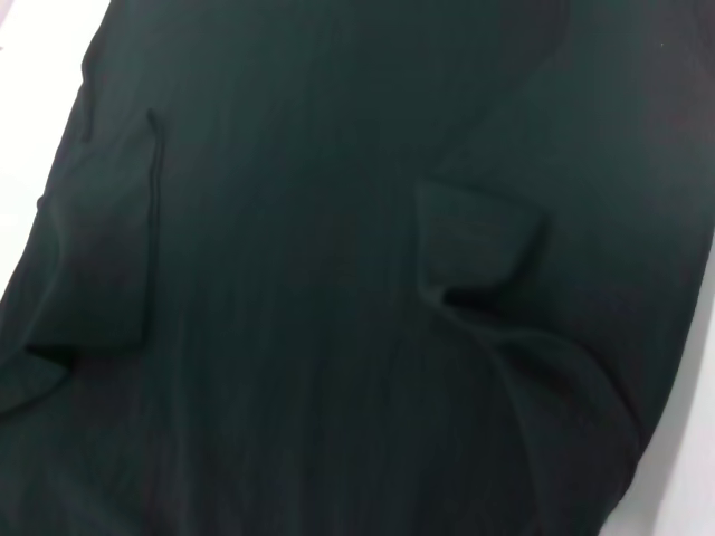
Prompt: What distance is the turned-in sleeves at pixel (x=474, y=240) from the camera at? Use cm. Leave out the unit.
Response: 27.7

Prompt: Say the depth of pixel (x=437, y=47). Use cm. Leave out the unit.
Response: 33.8

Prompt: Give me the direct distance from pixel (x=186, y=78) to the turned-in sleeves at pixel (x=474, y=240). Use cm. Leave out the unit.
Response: 28.0

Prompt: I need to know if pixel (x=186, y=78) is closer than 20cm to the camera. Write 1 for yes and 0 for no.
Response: 0

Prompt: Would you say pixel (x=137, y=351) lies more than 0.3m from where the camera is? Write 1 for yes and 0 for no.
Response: 1

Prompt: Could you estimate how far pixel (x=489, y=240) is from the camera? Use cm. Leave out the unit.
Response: 27.3

